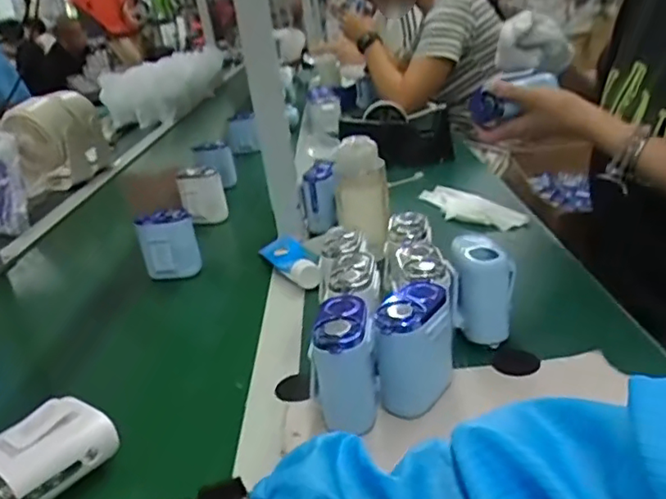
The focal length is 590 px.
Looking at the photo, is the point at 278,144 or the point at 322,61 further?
the point at 322,61

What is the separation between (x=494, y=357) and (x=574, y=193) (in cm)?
98.0

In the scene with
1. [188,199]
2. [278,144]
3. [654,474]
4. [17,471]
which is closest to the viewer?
[654,474]

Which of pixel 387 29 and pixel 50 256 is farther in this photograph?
pixel 387 29

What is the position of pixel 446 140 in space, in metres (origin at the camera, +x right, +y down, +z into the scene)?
(0.205, -0.198, 1.074)

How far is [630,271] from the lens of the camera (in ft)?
2.617

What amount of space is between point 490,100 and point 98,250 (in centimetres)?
97.1

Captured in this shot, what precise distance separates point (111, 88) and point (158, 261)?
1.738 m

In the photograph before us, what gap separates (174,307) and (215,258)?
0.342 feet

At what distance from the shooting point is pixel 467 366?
494 mm

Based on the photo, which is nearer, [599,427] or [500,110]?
[599,427]

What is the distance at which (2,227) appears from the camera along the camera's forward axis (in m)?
1.013

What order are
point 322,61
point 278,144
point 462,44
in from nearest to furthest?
point 278,144, point 462,44, point 322,61

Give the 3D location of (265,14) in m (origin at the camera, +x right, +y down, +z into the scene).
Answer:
(-0.082, -0.286, 0.719)

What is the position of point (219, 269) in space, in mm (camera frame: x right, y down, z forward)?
(-185, 33, 969)

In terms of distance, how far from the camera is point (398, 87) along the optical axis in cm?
183.0

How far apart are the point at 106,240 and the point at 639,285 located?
1.104 metres

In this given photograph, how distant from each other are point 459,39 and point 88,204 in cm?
103.3

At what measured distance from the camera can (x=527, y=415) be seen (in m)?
0.313

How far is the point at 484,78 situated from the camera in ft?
5.357

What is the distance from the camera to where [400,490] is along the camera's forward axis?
266 mm

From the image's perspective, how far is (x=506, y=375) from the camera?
47.2 centimetres

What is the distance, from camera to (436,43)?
5.080 feet
